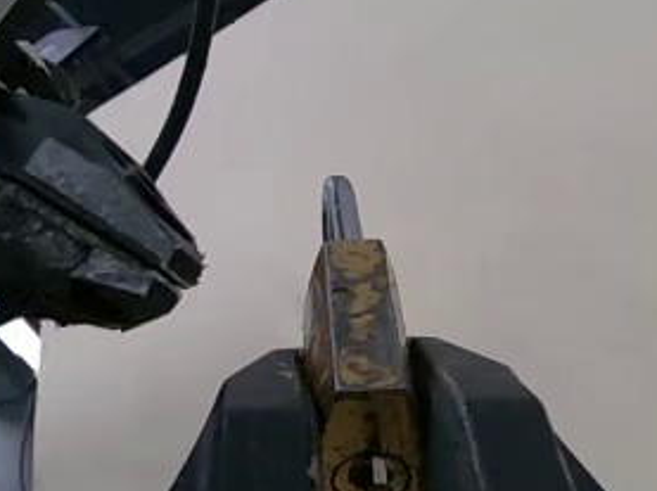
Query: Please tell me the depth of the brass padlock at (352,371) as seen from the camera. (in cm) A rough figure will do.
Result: 9 centimetres
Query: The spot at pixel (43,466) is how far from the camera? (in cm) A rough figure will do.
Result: 41 centimetres
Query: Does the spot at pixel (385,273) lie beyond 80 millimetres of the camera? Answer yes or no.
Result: Yes
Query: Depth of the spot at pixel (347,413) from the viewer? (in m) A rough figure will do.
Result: 0.09 metres
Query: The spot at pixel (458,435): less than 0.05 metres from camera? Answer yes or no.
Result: No
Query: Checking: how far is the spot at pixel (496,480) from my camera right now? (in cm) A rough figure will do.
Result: 7 centimetres
